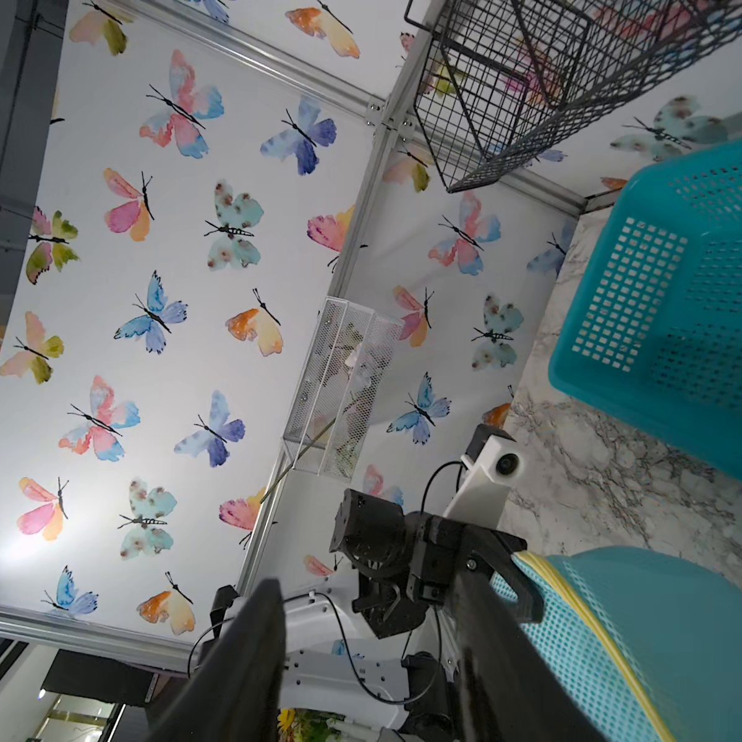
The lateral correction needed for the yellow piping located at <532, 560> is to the right.
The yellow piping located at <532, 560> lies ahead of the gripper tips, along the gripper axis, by 13 centimetres.
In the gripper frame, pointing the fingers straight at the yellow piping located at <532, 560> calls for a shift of 11 centimetres to the right and 14 centimetres down.
